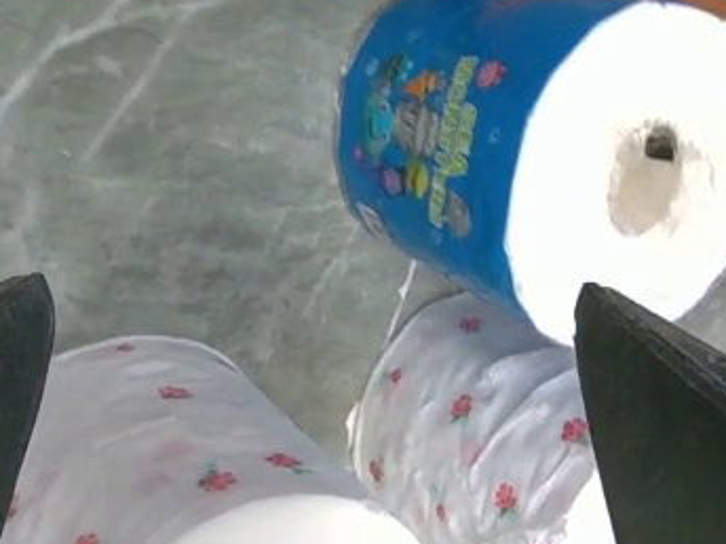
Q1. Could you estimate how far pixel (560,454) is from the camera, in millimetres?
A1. ~298mm

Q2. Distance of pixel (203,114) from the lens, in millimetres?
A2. ~305mm

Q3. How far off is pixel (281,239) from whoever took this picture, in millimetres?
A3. ~336mm

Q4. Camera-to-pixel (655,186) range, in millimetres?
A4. ~281mm

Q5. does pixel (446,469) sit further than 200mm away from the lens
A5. yes

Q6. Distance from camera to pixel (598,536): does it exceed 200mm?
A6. yes

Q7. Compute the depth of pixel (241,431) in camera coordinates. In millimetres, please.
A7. ~257mm

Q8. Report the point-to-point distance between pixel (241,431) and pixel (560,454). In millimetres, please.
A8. ~106mm

